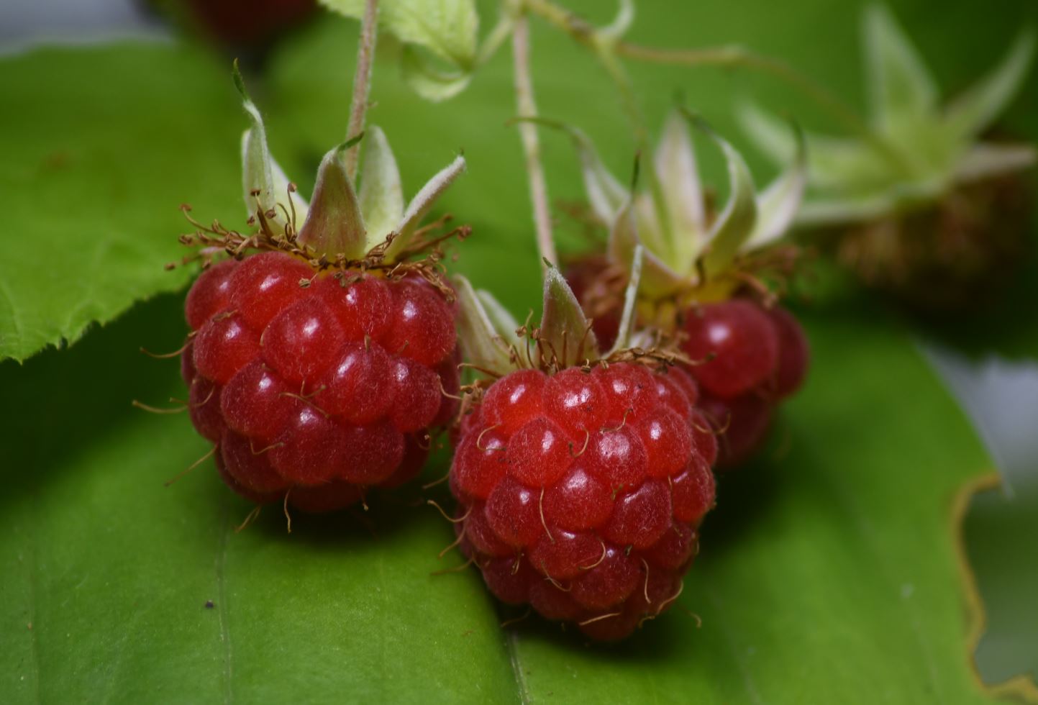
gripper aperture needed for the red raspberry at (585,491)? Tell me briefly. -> About 0.6 inches, judging by the image.
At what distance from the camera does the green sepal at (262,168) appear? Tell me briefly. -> About 3.5 inches from the camera.
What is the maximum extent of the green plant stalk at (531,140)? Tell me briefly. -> I make the green plant stalk at (531,140) about 0.6 inches.
